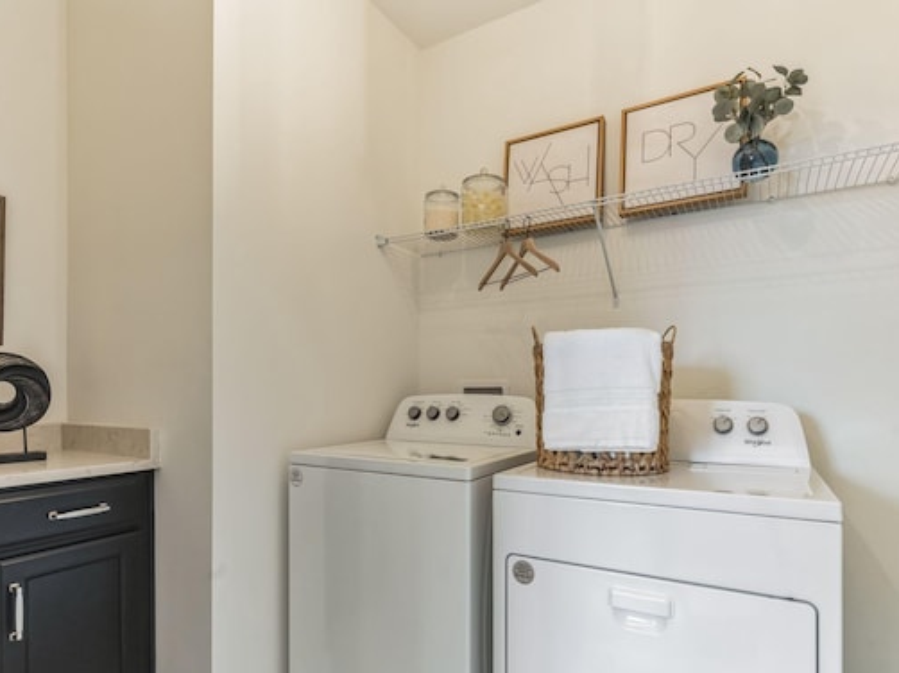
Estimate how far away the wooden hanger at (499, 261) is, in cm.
185.4
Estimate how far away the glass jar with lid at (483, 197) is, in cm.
195.1
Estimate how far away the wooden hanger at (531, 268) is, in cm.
185.5
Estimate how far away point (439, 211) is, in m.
2.033
